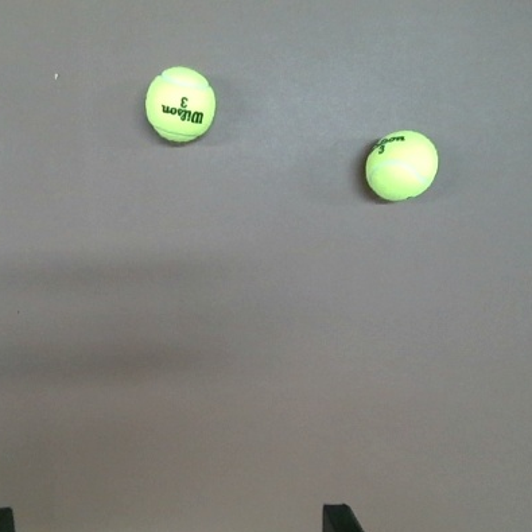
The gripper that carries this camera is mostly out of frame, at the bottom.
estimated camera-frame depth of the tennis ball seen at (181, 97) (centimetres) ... 48.5
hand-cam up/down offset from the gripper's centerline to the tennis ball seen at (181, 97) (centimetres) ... up by 23.4
